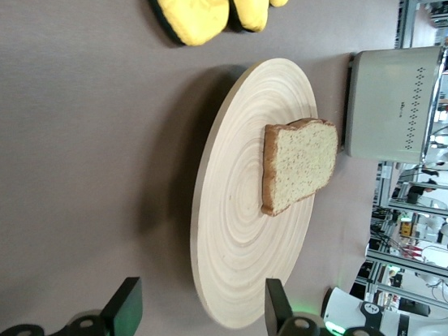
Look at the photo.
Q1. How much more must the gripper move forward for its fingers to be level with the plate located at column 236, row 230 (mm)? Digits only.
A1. 201

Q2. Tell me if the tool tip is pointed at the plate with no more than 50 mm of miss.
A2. yes

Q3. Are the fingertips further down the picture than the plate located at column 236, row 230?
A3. yes

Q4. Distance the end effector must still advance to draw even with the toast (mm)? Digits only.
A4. 254

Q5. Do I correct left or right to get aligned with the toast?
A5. right

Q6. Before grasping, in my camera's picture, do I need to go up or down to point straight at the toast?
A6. up

